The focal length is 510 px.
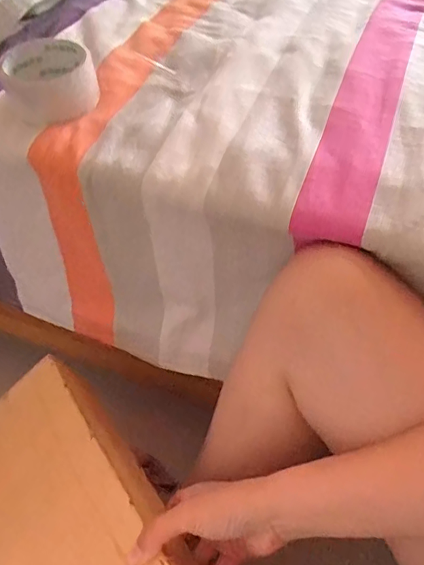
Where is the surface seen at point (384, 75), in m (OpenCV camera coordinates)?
(0.173, -0.208, 0.507)

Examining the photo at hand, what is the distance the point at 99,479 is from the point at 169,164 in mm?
283

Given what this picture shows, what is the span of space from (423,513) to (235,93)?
0.404m

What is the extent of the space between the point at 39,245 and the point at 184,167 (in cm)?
22.8

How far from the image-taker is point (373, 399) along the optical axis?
0.374 m

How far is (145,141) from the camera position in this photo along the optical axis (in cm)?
48.1

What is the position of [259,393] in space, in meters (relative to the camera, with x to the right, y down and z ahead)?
(0.043, 0.099, 0.449)

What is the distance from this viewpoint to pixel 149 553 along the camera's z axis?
0.380 meters

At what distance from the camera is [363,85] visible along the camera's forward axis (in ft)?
1.654

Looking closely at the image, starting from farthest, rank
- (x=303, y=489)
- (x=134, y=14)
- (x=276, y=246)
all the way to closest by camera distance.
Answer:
(x=134, y=14) > (x=276, y=246) > (x=303, y=489)

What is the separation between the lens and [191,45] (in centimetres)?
57.4

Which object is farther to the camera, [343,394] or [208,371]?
[208,371]

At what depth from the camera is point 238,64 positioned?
21.38 inches

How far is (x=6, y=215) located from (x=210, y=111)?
0.250m

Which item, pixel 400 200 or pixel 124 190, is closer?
pixel 400 200

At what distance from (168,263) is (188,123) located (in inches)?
5.33

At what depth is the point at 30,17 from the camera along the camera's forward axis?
2.164ft

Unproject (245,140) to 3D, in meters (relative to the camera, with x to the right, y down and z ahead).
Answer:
(0.030, -0.128, 0.458)

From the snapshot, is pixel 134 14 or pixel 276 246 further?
pixel 134 14

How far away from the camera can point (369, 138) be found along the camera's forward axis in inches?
17.34

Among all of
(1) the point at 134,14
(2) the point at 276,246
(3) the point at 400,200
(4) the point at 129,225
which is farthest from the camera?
(1) the point at 134,14

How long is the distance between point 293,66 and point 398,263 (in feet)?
0.867

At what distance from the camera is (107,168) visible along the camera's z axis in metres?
0.456
